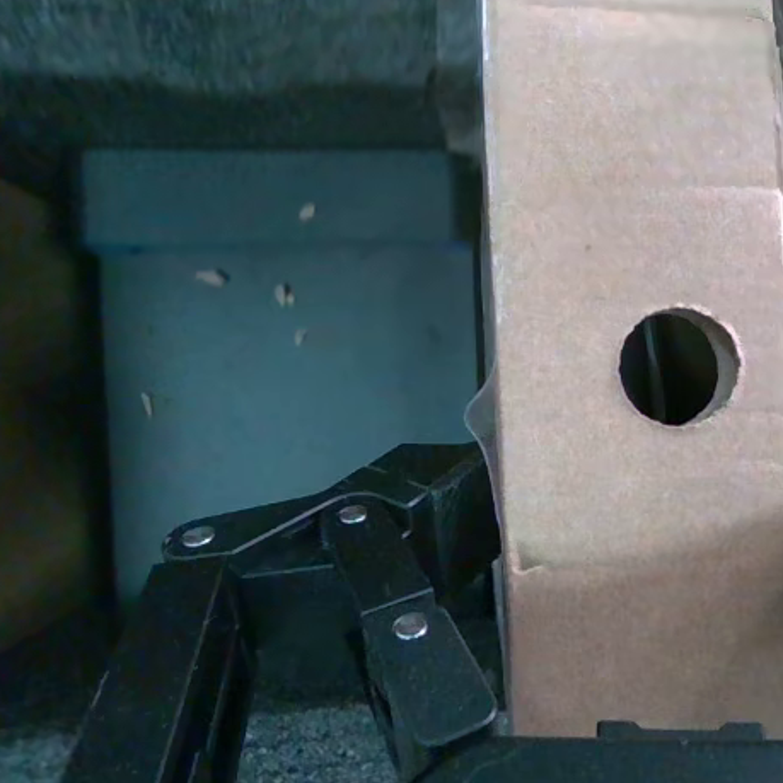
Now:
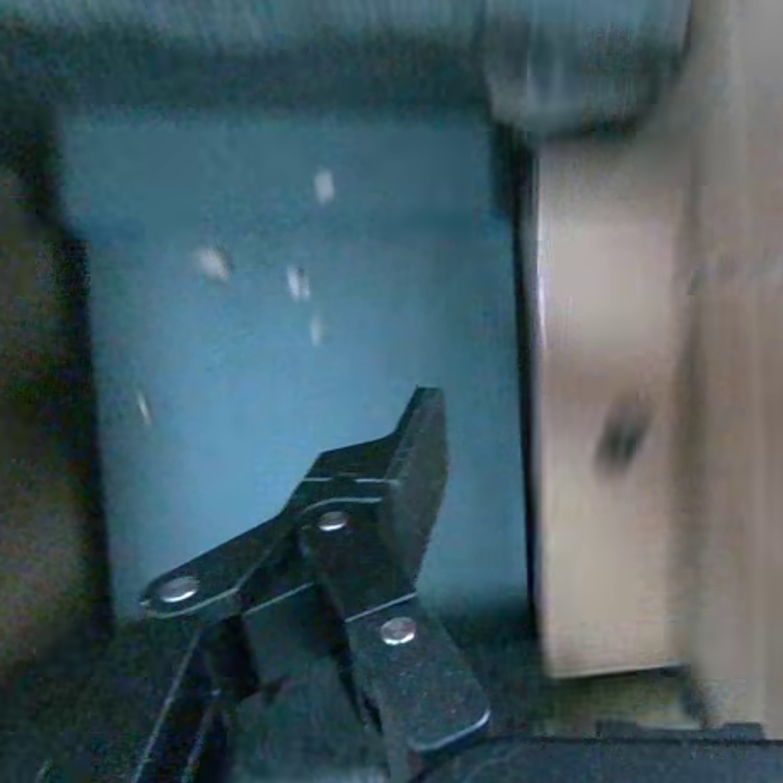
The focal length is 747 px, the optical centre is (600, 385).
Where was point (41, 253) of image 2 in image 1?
[63, 269]
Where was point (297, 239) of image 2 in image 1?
[284, 259]
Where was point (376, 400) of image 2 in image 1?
[350, 398]
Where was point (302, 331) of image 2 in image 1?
[286, 338]
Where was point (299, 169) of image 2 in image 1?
[286, 200]
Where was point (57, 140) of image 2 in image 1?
[81, 173]
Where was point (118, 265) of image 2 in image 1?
[129, 279]
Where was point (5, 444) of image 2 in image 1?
[26, 433]
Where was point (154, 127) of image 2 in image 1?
[163, 162]
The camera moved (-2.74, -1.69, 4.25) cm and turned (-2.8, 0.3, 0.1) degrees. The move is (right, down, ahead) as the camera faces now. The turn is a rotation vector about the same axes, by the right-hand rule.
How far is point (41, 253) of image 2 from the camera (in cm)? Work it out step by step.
Match in image 1: (63, 269)
Lens distortion: small
Corrected for the turn = (63, 269) rotated by (2.8, -0.3, -0.1) degrees = (52, 232)
Parallax in y = 232 − 253 = -21 px
Pixels from centre = 232 − 385 = -153 px
Depth = (focal length × move down − pixels from centre × move ahead) / parallax = (747 × (-1.69) − (-153) × 4.25) / (-21) = (-1262.43 − (-650.25)) / (-21) = -612.18 / (-21) = 29.2 cm
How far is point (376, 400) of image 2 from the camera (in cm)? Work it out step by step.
Match in image 1: (350, 398)
Lens distortion: small
Corrected for the turn = (350, 398) rotated by (2.8, -0.3, -0.1) degrees = (346, 362)
Parallax in y = 362 − 400 = -38 px
Pixels from centre = 362 − 385 = -23 px
Depth = (focal length × move down − pixels from centre × move ahead) / parallax = (747 × (-1.69) − (-23) × 4.25) / (-38) = (-1262.43 − (-97.75)) / (-38) = -1164.68 / (-38) = 30.6 cm
